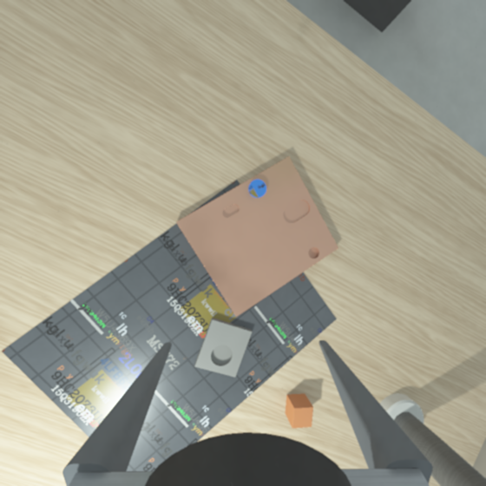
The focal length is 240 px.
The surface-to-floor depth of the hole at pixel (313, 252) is 8 mm.
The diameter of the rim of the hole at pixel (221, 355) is 34 mm.
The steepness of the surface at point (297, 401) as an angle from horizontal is 90 deg.
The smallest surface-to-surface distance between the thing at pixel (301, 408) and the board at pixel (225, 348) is 100 mm.
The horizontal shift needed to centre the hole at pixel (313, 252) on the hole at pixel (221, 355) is 219 mm.
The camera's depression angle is 79 deg.
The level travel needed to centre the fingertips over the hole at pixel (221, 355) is 112 mm.
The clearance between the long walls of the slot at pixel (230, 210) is 14 mm.
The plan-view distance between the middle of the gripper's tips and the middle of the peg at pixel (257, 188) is 157 mm.
